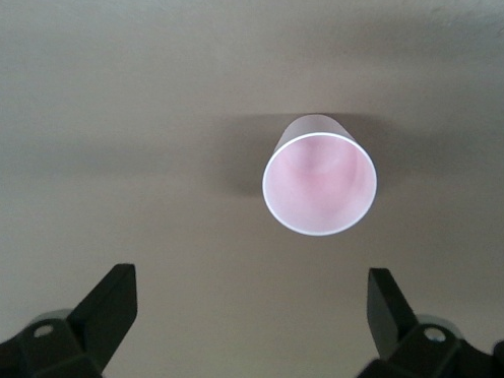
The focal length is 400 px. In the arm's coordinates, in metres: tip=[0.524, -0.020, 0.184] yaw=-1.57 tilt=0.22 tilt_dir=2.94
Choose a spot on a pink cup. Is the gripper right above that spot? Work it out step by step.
Pink cup: pixel (320, 174)
Spot straight below the gripper: (269, 179)
Error right in the picture ≈ 0.040 m
Error up in the picture ≈ -0.025 m
Picture right, in the arm's axes = (cos(yaw), sin(yaw)) = (cos(-1.57), sin(-1.57)) = (0.001, -1.000)
Picture up, in the arm's axes = (-sin(yaw), cos(yaw)) = (1.000, 0.001)
Move = error right × picture right + error up × picture up = 0.040 × (0.001, -1.000) + (-0.025) × (1.000, 0.001) = (-0.025, -0.040) m
Target = tip + move = (0.524, -0.020) + (-0.025, -0.040) = (0.499, -0.060) m
Distance to move = √((-0.025)² + (-0.040)²) = 0.047 m
Lined up (within 0.02 m)? 0.047 ≥ 0.02, so no
